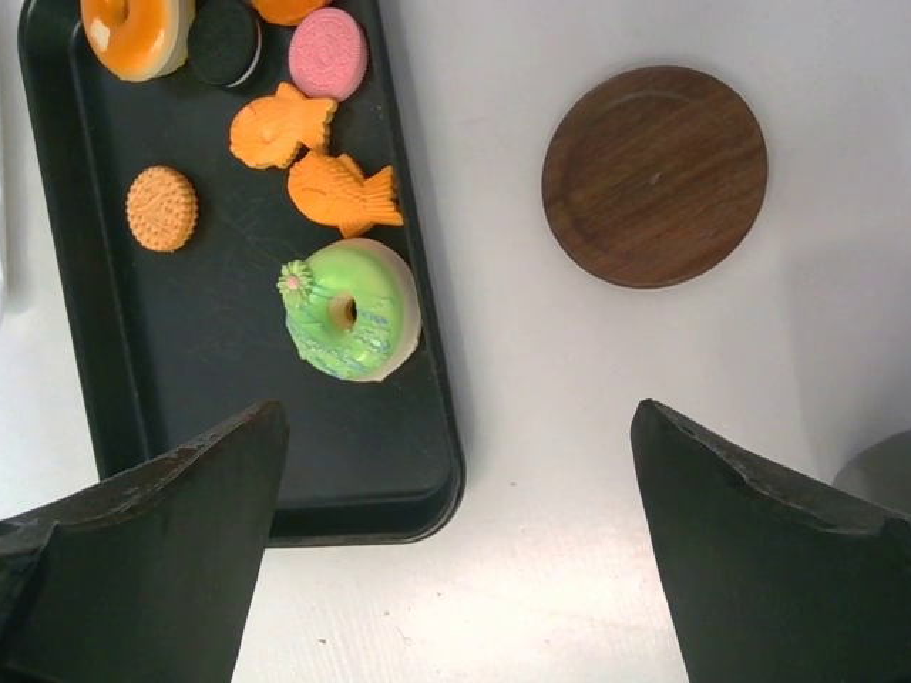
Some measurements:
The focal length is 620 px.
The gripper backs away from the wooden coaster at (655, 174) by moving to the left.
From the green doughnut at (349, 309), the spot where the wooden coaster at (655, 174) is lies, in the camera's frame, 13.2 centimetres right, 5.2 centimetres up and 4.7 centimetres back.
